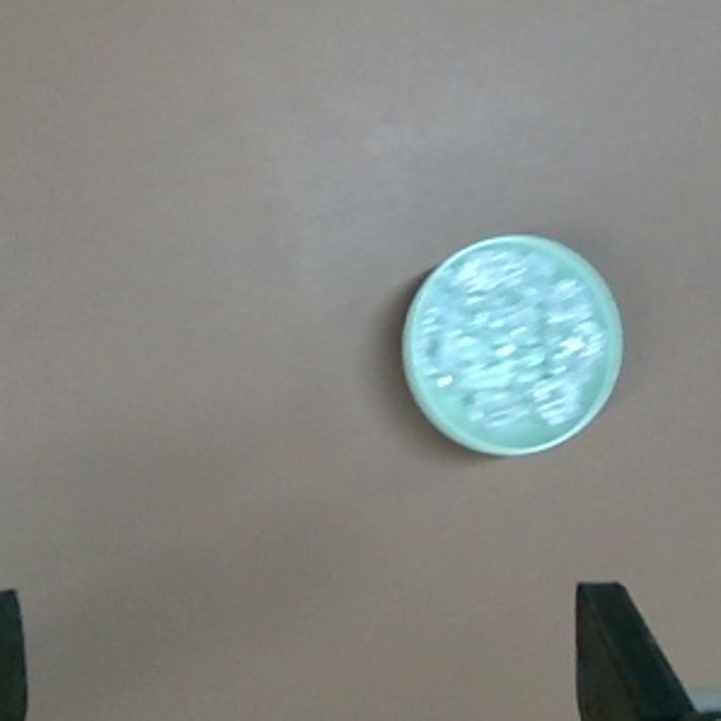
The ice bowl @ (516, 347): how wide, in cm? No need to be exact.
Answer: That'd be about 14 cm.
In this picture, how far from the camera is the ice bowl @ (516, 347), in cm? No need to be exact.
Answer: Depth: 60 cm.
